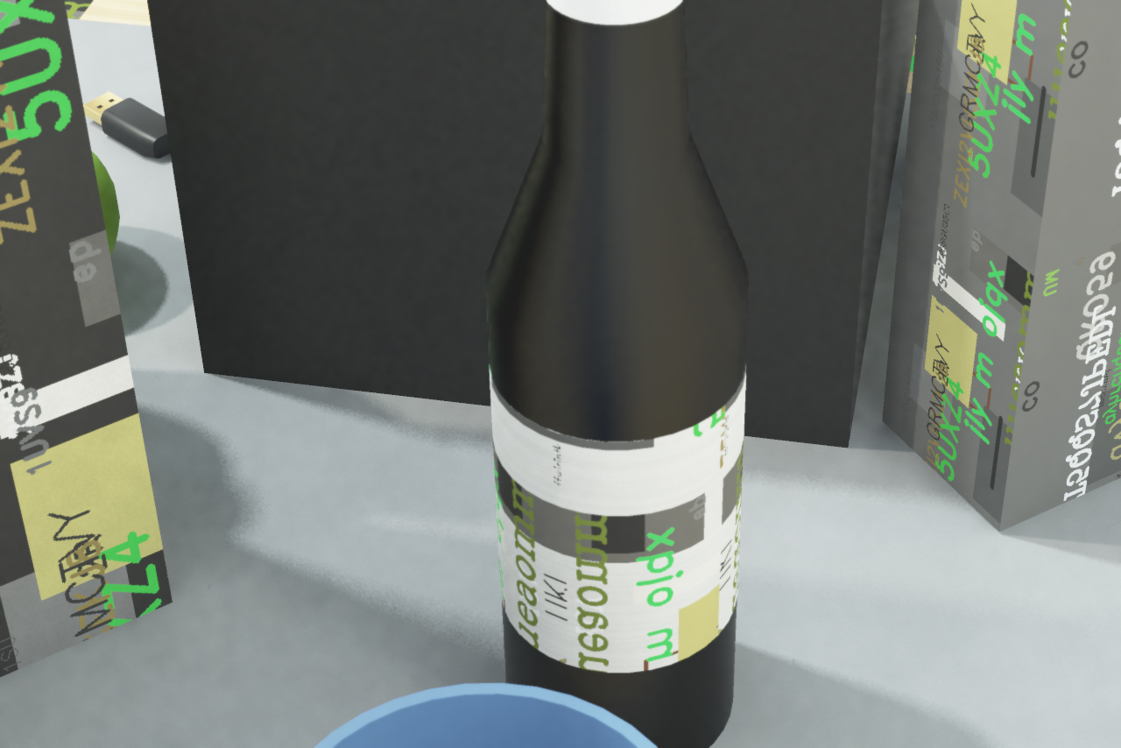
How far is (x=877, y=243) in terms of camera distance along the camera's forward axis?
74.1 cm

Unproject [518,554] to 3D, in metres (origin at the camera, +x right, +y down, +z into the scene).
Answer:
(-0.010, 0.044, 0.564)

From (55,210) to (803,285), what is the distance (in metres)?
0.21

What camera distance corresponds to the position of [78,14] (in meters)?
0.90

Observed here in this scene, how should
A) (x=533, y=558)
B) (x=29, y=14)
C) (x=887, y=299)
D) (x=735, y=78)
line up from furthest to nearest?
(x=887, y=299), (x=735, y=78), (x=533, y=558), (x=29, y=14)

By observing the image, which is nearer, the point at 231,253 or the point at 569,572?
the point at 569,572

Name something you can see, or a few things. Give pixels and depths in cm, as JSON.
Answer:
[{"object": "USB stick", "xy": [130, 124], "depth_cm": 81.6}]

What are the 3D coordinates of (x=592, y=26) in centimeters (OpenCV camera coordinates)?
(0.6, -7.0, 47.4)

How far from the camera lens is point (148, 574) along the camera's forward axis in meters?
0.64

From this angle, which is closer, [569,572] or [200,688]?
[569,572]

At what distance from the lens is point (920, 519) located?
66.9 cm

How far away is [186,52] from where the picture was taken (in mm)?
651

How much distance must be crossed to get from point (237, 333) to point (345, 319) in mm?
36

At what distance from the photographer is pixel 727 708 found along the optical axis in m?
0.61

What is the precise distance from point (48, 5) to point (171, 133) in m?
0.14

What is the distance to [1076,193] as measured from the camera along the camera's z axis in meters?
0.59

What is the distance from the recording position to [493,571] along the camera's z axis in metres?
0.66

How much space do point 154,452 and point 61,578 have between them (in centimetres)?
8.4
